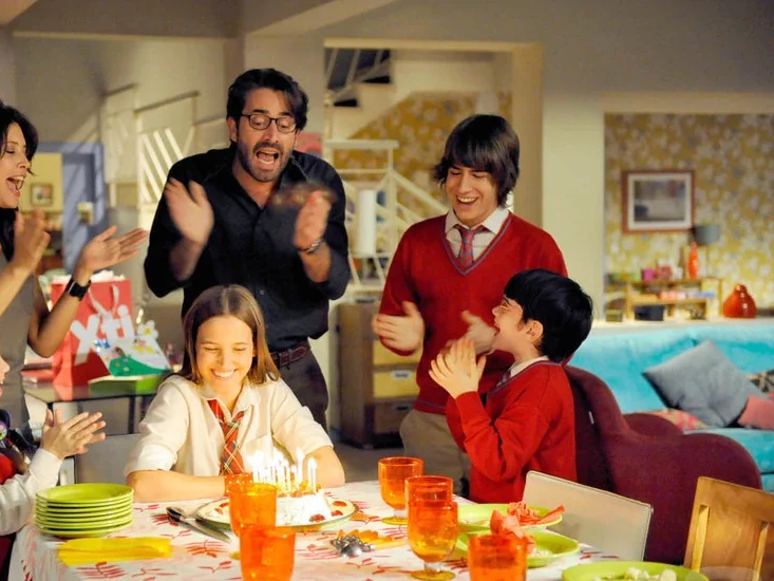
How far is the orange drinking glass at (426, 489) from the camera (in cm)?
191.8
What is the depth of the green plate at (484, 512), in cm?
221.5
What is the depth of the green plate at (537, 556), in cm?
199.3
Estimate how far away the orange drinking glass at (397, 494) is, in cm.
222.1
